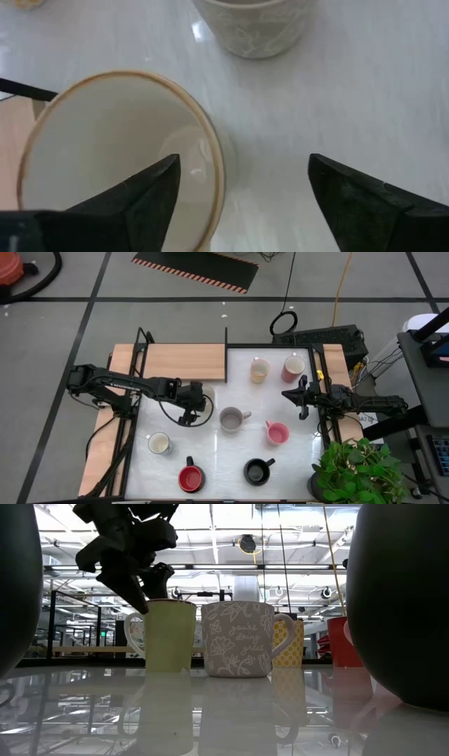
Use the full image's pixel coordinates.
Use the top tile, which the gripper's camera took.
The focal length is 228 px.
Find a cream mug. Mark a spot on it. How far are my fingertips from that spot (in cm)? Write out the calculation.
Where the fingertips would meet: at (247, 168), depth: about 11.0 cm
Cream mug: at (105, 140), depth: about 14.2 cm
Ahead = object depth - fingertip depth = 14.2 - 11.0 = 3.2 cm
Right of the fingertips: about -8.6 cm
Down from the fingertips: about -1.1 cm
Total distance = sqrt(ahead^2 + right^2 + down^2) = sqrt(3.2^2 + (-8.6)^2 + (-1.1)^2) = 9.2 cm
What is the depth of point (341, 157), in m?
0.186
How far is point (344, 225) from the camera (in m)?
0.082
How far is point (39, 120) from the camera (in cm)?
9.9
